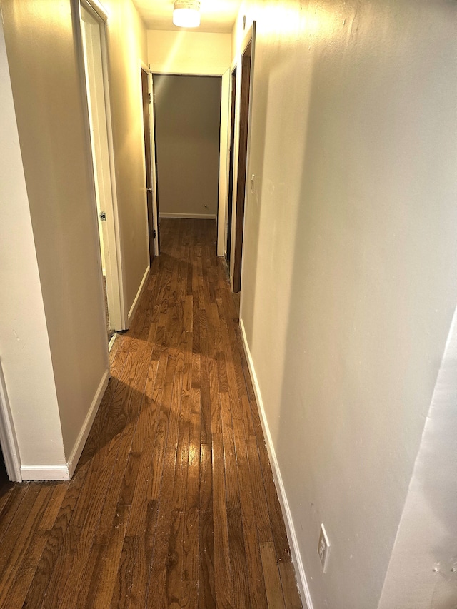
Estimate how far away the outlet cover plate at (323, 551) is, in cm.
120.7
